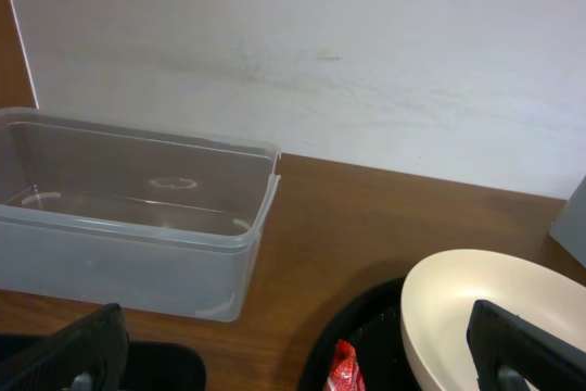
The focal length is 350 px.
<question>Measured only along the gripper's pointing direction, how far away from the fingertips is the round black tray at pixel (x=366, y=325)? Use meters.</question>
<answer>approximately 0.157 m</answer>
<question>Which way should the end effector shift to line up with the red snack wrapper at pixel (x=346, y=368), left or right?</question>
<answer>right</answer>
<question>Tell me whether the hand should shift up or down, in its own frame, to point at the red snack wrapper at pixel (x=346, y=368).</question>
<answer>down</answer>
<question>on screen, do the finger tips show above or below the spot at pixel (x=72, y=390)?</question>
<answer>above</answer>
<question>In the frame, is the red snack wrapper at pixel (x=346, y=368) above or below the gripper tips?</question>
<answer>below</answer>
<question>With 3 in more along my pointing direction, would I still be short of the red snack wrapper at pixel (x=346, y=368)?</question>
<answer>yep</answer>
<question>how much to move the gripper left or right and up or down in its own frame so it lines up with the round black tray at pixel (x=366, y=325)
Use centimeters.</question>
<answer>right by 5.8 cm / down by 16.5 cm</answer>
